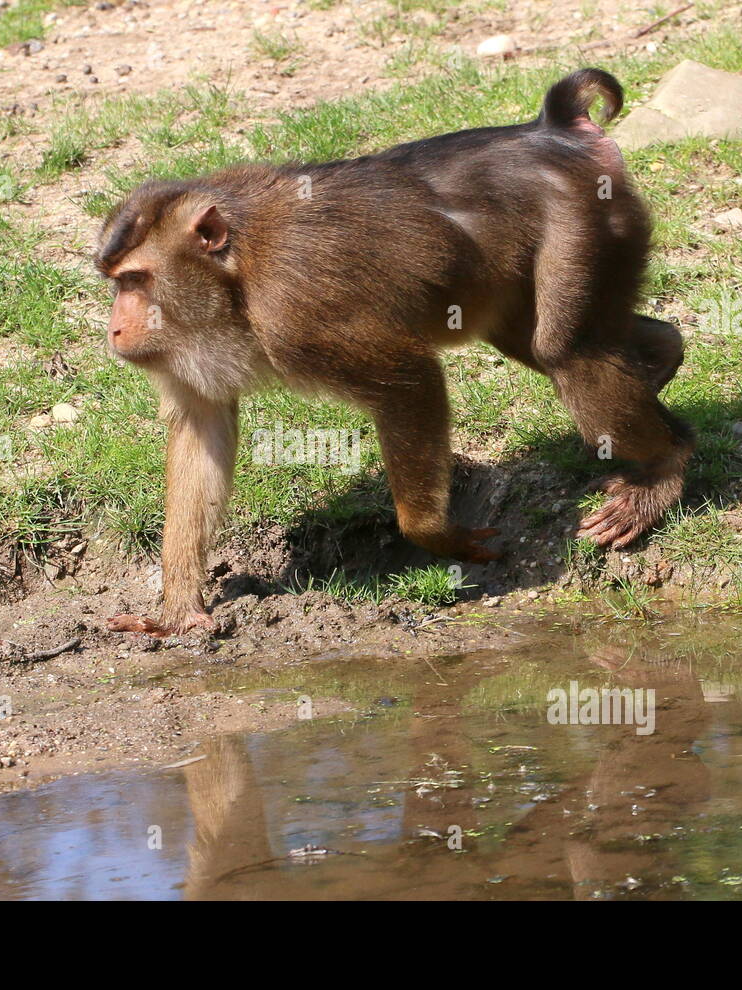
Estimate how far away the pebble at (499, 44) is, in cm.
1020.3
